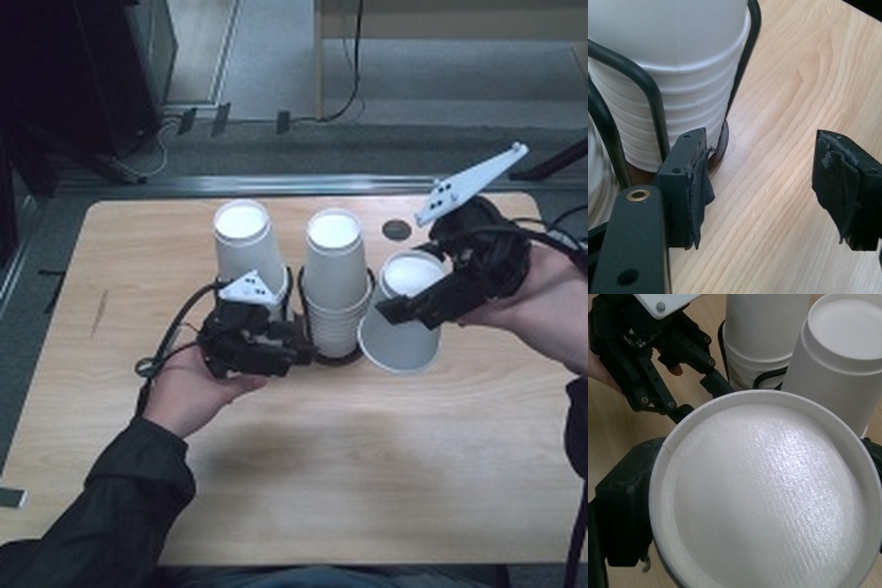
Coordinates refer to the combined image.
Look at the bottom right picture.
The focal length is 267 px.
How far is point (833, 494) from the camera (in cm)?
7.4
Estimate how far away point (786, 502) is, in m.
0.07
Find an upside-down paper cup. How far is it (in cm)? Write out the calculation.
Pixel: (767, 496)
Edges: (649, 488), (881, 488)
Apparent size = 881 - 649 = 232 px
Actual size: about 6.3 cm
Distance = focal length * actual size / apparent size = 267 * 6.3 / 232 = 7.3 cm
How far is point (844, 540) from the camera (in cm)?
7.0
